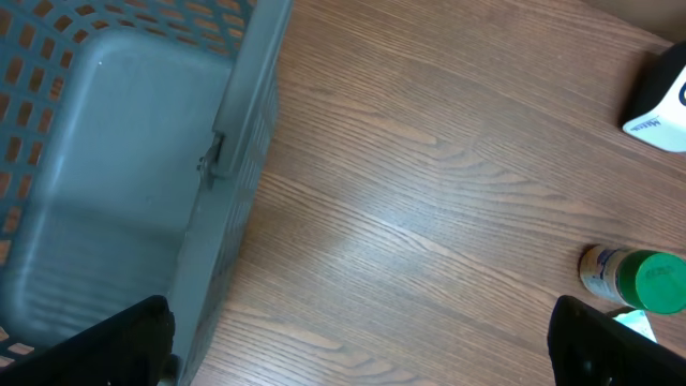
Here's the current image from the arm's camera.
[request] Would moving the gripper left in the camera's view bring it closer to the round lid?
[reply] No.
[request] Is it true that the part of the basket at column 139, row 98 is anywhere but the left half of the image?
[reply] No.
[request] After exchanging the two side halves of this picture, would the right half contain the round lid?
[reply] No.
[request] Does a rightward nudge carry the basket at column 139, row 98 away from the centre or toward the centre of the image?
[reply] Toward the centre.
